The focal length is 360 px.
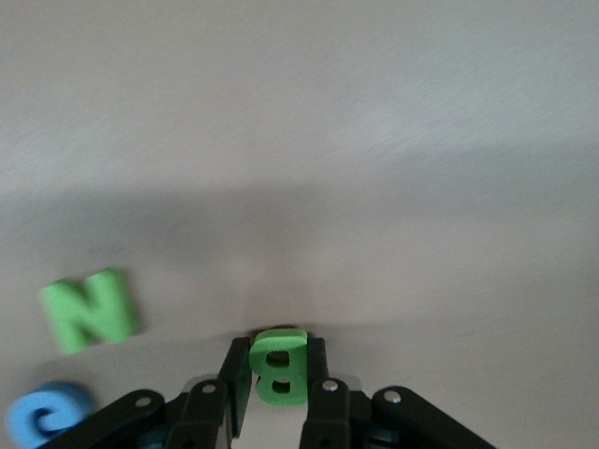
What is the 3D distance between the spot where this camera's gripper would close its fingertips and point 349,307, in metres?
0.040

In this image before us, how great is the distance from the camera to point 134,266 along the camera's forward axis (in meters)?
0.158

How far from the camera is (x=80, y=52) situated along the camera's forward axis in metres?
0.146

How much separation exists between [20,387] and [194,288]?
3.74 inches

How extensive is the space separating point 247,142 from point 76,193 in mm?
76

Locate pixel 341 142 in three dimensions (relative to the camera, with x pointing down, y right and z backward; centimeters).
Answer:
(-3.5, 1.7, -15.2)

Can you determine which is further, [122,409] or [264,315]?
[264,315]

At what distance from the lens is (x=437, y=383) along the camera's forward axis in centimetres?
16.8

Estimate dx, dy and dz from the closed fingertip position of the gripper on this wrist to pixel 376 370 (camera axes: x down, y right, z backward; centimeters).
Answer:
(0.7, 4.6, -0.3)

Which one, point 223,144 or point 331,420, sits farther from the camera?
point 223,144

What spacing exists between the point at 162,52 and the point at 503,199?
15.7cm

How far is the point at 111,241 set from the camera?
0.157m

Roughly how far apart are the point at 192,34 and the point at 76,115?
0.059m

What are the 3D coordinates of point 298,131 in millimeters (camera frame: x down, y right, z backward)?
(-40, -1, -151)

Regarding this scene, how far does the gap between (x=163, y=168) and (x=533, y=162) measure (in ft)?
0.522

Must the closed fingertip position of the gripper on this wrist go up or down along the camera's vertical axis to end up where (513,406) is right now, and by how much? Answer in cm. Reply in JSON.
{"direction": "down", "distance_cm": 2.6}

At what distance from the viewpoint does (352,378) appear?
16.7cm

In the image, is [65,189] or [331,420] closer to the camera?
[331,420]

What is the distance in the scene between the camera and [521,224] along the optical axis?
0.522 ft

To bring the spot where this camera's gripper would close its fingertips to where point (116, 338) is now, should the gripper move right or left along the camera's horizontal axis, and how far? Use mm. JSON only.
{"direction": "left", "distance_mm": 69}

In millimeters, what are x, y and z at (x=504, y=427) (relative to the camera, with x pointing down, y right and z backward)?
(97, 97, -172)

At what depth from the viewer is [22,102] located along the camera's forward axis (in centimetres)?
14.8

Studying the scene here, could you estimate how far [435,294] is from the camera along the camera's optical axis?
0.533ft

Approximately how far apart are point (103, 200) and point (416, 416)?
0.144m

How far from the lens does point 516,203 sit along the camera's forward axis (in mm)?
158
